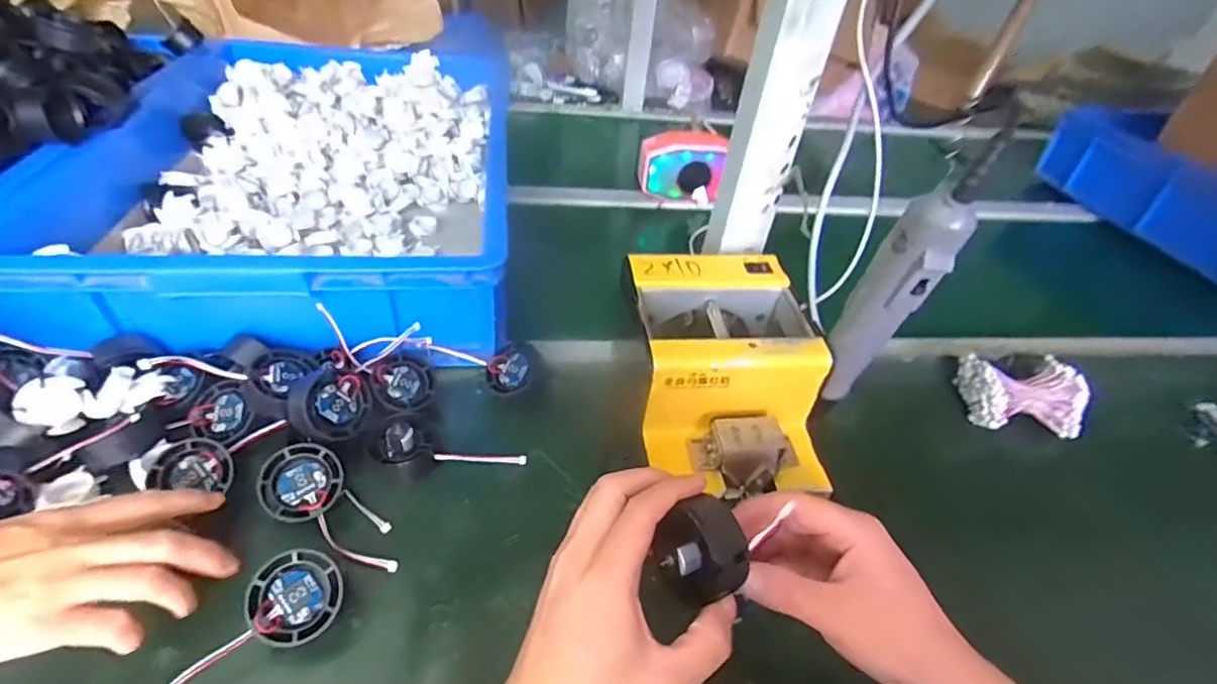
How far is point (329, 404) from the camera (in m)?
0.427
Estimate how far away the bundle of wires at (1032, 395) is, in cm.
54.5
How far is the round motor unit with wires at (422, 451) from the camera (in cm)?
46.1
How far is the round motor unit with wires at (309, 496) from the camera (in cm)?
39.8
